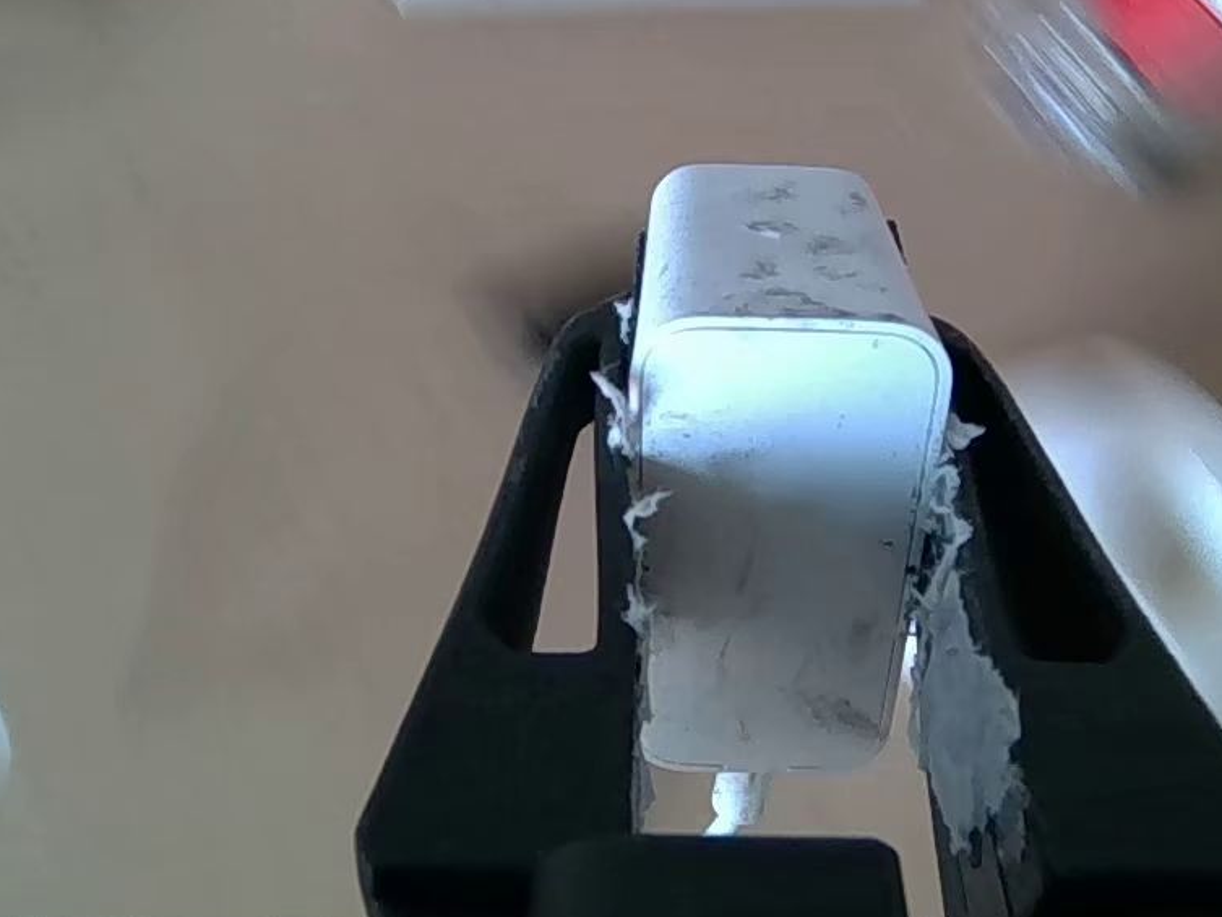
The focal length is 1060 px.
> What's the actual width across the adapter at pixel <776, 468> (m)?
Close to 0.031 metres.
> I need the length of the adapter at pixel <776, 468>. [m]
Roughly 0.071 metres at its longest.
